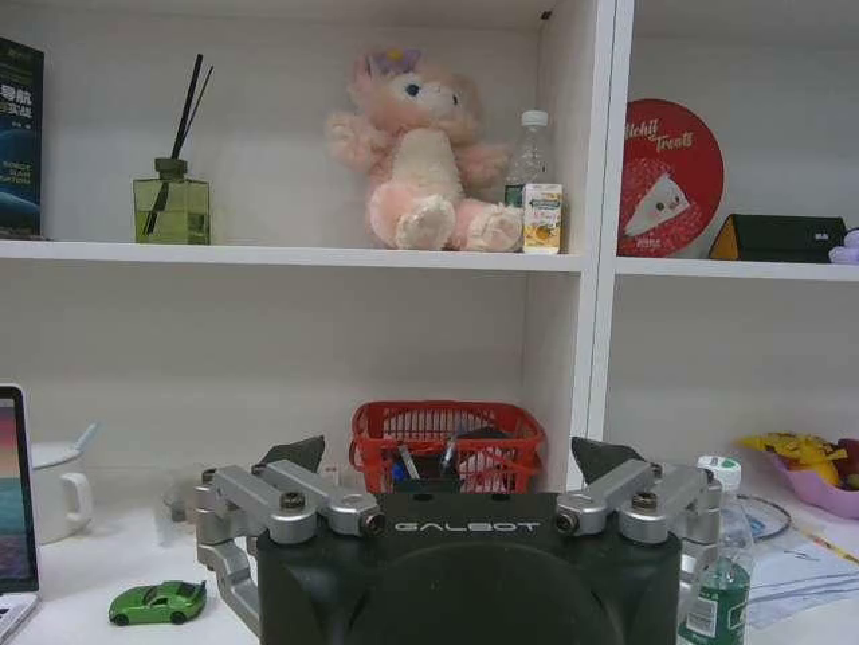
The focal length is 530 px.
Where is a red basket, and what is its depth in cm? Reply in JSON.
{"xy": [490, 464], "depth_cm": 66.4}
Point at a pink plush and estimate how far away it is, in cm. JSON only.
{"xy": [412, 135], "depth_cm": 65.6}
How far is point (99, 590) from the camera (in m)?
0.525
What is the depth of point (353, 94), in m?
0.682
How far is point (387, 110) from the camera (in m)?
0.660
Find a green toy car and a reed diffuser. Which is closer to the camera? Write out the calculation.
Green toy car: at (175, 601), depth: about 47.9 cm
Reed diffuser: at (171, 202), depth: about 70.8 cm
Compare the depths: 47.9 < 70.8
Answer: green toy car
